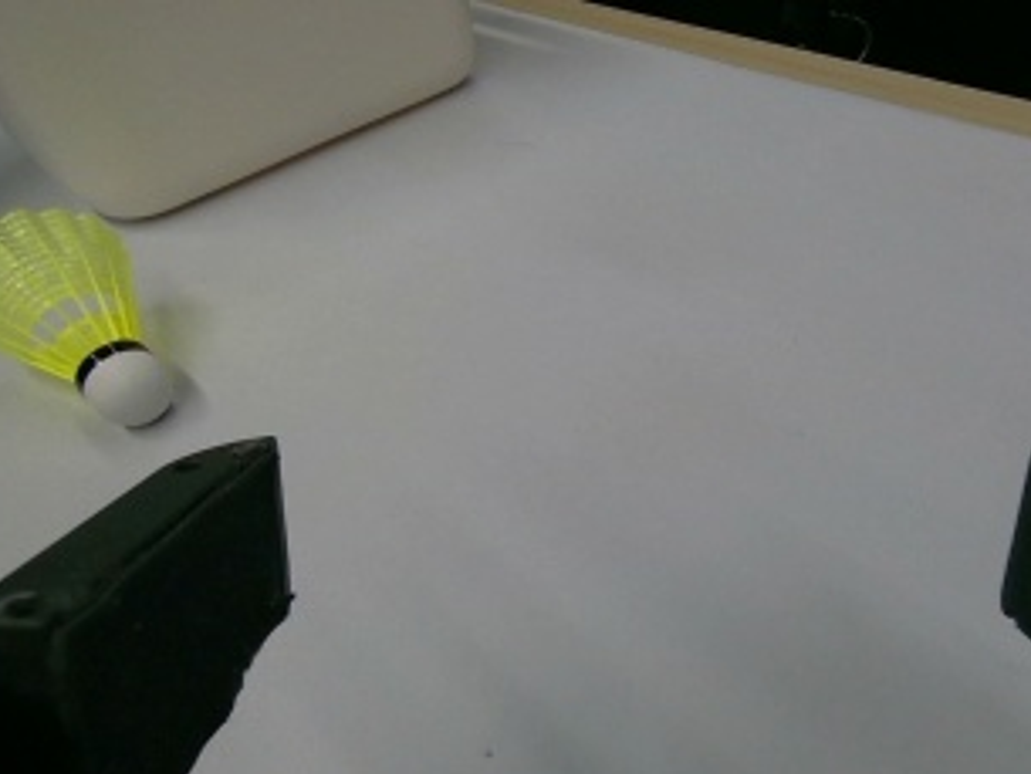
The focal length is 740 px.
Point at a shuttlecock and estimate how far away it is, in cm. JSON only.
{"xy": [35, 295], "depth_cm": 25.3}
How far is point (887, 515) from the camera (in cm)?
20.4
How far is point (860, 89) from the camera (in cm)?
45.0
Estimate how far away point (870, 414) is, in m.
0.23
